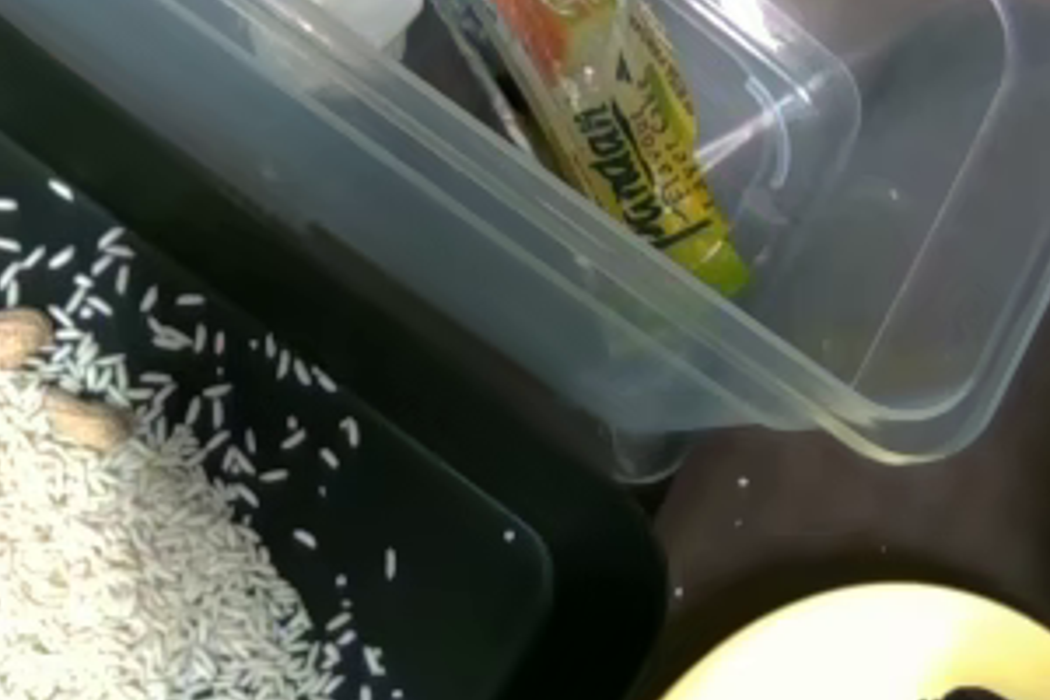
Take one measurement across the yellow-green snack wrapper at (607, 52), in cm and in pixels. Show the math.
Physical size ≈ 3.8 cm
Edge pixels: (523, 94), (658, 28)
Apparent size = √((658 − 523)² + (94 − 28)²) = 150 px
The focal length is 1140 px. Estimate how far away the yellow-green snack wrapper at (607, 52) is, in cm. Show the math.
Depth = focal length × physical size / apparent size = 1140 × 3.8 / 150 = 28.9 cm
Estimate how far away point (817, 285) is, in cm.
26.7
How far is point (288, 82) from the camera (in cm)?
19.8
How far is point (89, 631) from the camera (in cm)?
24.6
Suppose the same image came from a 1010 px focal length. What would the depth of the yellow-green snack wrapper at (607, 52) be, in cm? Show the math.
Depth = focal length × physical size / apparent size = 1010 × 3.8 / 150 = 25.6 cm
